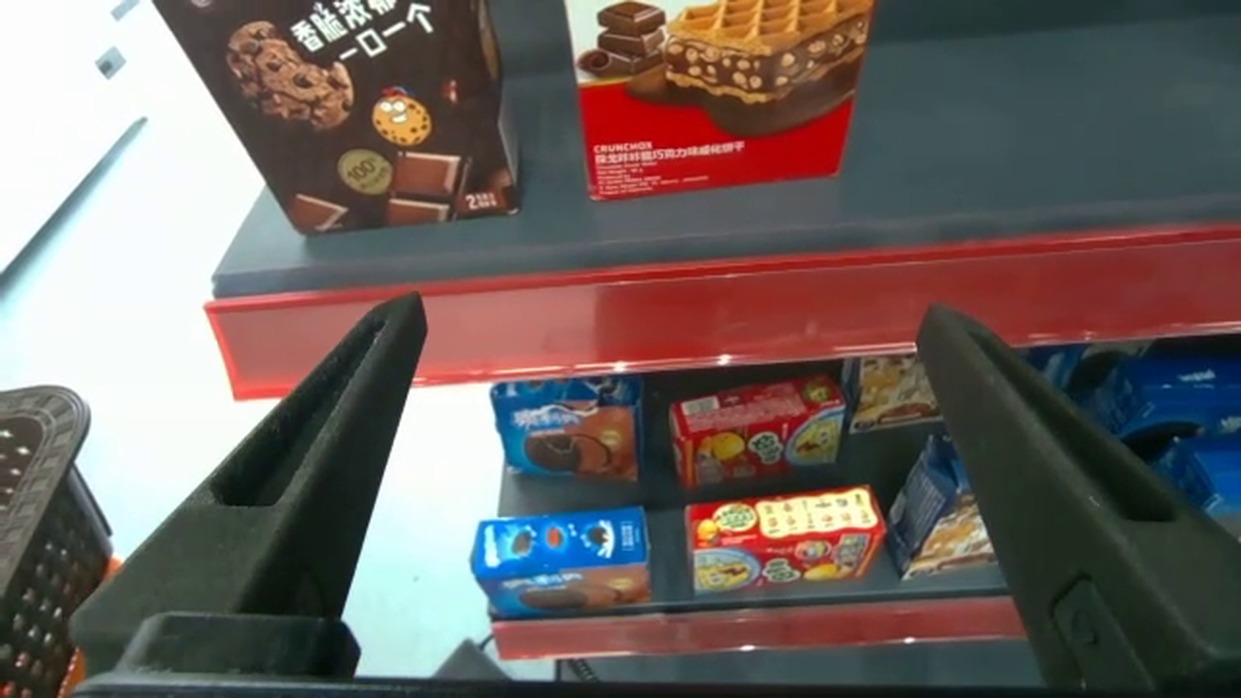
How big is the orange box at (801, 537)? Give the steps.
Actual span ≈ 14.2 cm
Edges: (691, 550), (884, 529)
Span in pixels = √((884 - 691)² + (550 - 529)²) = 194 px
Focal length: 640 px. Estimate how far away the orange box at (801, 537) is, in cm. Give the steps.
Distance from the camera = focal length × actual span / span in pixels = 640 × 14.2 / 194 = 46.8 cm
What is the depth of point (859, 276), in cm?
22.2
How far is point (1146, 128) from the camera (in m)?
0.247
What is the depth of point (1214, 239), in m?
0.215
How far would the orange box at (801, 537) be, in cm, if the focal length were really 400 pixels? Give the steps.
Distance from the camera = focal length × actual span / span in pixels = 400 × 14.2 / 194 = 29.3 cm
